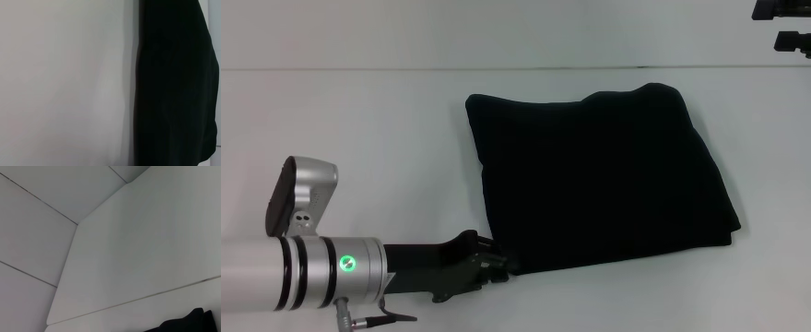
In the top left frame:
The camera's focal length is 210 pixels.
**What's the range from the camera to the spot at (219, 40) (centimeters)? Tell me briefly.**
The spot at (219, 40) is at a depth of 86.3 centimeters.

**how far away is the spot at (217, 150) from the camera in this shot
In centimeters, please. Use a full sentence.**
The camera sees the spot at (217, 150) at a depth of 73.3 centimeters.

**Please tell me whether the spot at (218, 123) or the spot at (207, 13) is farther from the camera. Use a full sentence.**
From the camera's viewpoint, the farther of the spot at (218, 123) and the spot at (207, 13) is the spot at (207, 13).

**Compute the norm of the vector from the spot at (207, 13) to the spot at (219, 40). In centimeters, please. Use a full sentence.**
The distance from the spot at (207, 13) to the spot at (219, 40) is 12.0 centimeters.

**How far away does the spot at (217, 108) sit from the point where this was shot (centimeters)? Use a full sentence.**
The spot at (217, 108) lies at roughly 77.7 centimeters from the camera.

